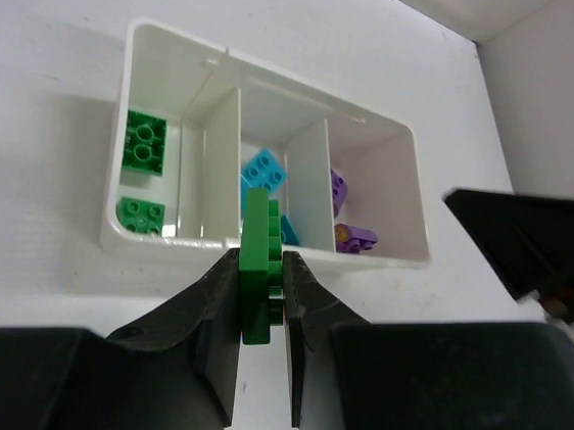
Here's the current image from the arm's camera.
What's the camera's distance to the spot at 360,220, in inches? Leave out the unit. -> 16
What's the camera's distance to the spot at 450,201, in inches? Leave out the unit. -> 10
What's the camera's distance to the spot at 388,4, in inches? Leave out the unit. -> 24
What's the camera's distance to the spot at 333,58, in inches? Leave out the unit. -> 19
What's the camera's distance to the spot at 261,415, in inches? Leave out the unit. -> 13
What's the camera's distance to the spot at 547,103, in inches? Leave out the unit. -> 27
